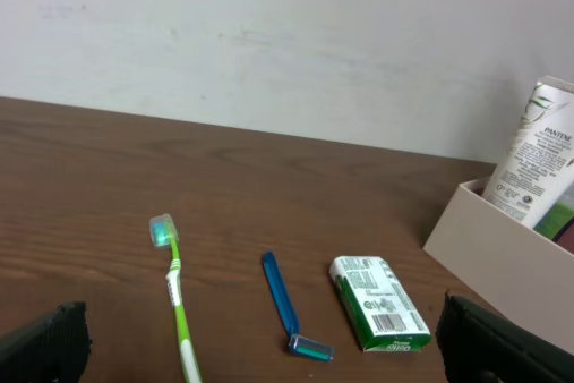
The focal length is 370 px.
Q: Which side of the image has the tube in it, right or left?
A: right
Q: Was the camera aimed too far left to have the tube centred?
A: yes
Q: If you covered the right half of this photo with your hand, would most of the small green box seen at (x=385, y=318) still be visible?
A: no
